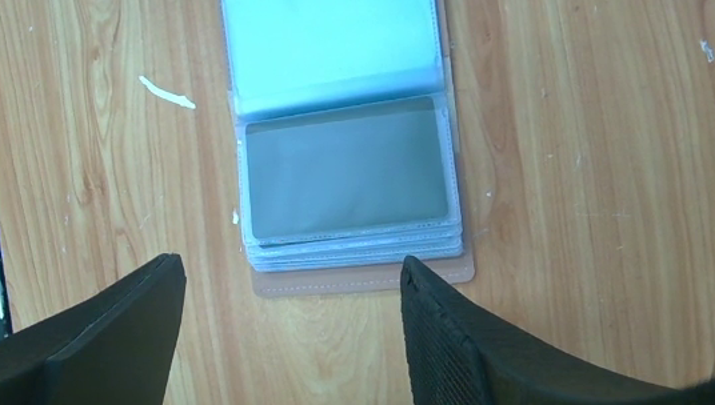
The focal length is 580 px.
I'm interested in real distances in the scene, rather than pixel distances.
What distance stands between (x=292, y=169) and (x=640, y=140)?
0.150 meters

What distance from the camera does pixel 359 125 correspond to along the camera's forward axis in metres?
0.252

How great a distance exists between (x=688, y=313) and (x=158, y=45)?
0.272 meters

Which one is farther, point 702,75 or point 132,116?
point 132,116

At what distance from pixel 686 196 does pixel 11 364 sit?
0.847ft

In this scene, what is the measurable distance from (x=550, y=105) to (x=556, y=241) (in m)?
0.060

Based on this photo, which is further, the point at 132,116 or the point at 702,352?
the point at 132,116

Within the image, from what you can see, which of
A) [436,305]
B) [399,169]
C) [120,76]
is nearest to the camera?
[436,305]

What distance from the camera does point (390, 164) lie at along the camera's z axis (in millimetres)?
249

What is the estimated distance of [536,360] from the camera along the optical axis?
0.084 m

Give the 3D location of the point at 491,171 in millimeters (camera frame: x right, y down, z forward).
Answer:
(59, -14, 262)

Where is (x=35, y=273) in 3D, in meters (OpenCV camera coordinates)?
(-0.174, 0.039, 0.295)

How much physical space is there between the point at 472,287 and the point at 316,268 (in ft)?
0.237

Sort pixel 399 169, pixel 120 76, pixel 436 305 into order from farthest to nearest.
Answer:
1. pixel 120 76
2. pixel 399 169
3. pixel 436 305

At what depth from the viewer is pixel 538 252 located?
0.262m

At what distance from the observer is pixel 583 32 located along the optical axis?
25.4 centimetres

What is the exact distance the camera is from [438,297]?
113 mm

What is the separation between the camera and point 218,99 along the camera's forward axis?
0.907 feet

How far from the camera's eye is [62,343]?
85 mm

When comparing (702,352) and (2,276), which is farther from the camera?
(2,276)

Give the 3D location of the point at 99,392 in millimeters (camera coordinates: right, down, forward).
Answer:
(-41, 30, 88)

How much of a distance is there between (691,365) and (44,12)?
0.351m

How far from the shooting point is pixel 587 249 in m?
0.259
